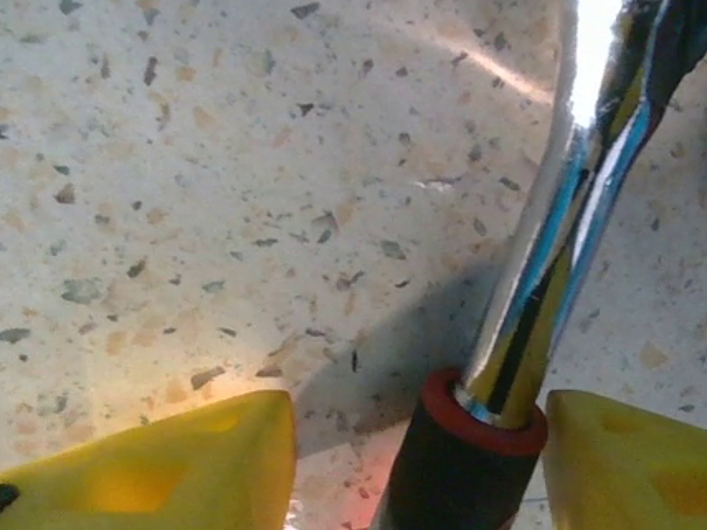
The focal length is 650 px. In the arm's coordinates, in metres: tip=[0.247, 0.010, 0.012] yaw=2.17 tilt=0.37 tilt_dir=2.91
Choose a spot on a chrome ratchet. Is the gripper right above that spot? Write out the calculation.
Chrome ratchet: at (607, 106)
Going straight down, the gripper lands at: (416, 423)
Gap right in the picture ≈ 0.019 m
Gap up in the picture ≈ 0.047 m
Picture right, in the arm's axes = (cos(yaw), sin(yaw)) = (cos(2.17), sin(2.17)) = (-0.564, 0.826)
Picture up, in the arm's axes = (-sin(yaw), cos(yaw)) = (-0.826, -0.564)
Move = gap right × picture right + gap up × picture up = 0.019 × (-0.564, 0.826) + 0.047 × (-0.826, -0.564) = (-0.050, -0.011) m
New position = tip + move = (0.247, 0.010) + (-0.050, -0.011) = (0.197, -0.001) m
Distance to move = √((-0.050)² + (-0.011)²) = 0.051 m
Lined up (within 0.02 m)? 0.051 ≥ 0.02, so no
